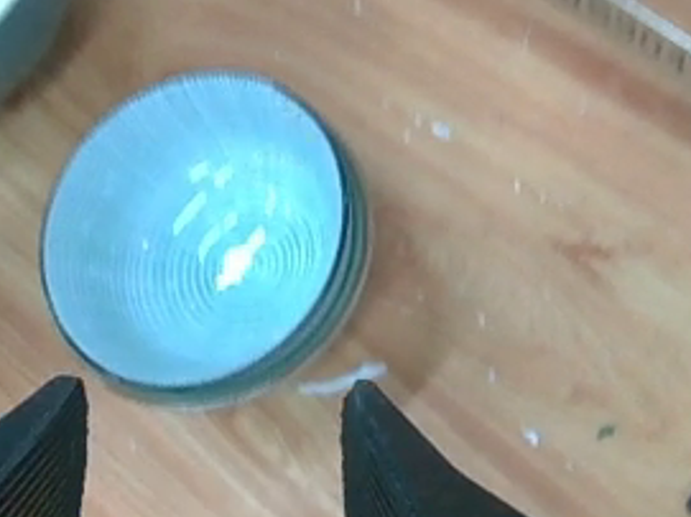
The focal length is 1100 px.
How far from the camera would you say the spot at pixel (307, 3) is?
(a) 0.86 m
(b) 0.47 m
(b)
How far is the celadon bowl seen at (205, 235) from me, looking through this camera?
(a) 0.23 m
(b) 0.39 m
(c) 0.14 m
(d) 0.08 m
(b)
I'm trying to tell which is farther from the camera, the spot at pixel (276, 255) or the spot at pixel (401, 434).
(a) the spot at pixel (276, 255)
(b) the spot at pixel (401, 434)
(a)
